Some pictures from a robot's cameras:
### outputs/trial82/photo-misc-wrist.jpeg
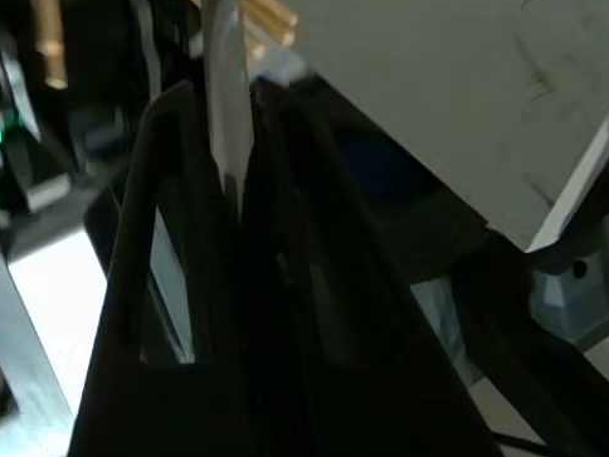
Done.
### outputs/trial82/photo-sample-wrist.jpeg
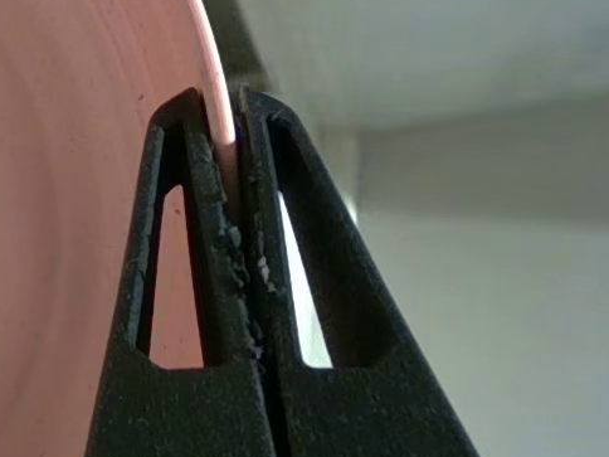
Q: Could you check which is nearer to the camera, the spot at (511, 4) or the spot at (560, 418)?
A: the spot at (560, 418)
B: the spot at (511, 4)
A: A: the spot at (560, 418)
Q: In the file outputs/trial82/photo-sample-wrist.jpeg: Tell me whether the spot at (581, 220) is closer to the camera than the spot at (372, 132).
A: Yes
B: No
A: A: Yes
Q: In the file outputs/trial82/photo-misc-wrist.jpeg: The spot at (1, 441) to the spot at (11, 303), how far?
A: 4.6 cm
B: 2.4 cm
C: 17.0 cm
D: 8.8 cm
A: D: 8.8 cm
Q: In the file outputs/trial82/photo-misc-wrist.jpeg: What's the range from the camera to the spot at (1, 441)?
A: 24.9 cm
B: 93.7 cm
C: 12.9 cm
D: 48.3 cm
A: D: 48.3 cm
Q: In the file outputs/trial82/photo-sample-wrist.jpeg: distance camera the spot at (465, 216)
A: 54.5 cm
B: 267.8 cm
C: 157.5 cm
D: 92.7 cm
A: D: 92.7 cm
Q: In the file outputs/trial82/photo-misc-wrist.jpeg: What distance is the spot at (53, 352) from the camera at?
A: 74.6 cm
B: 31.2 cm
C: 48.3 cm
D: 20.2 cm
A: C: 48.3 cm
